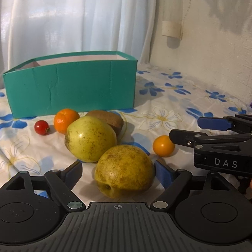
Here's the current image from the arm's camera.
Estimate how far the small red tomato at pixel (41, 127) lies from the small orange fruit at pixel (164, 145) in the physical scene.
7.8 inches
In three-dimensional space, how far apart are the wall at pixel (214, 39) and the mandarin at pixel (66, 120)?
26.2 inches
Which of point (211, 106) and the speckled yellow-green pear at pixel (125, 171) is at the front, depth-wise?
the speckled yellow-green pear at pixel (125, 171)
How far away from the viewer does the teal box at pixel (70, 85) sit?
10.1 inches
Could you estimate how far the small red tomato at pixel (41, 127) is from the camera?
8.5 inches
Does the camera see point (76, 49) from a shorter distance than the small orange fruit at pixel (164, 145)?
no
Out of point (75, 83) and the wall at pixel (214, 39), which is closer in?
point (75, 83)
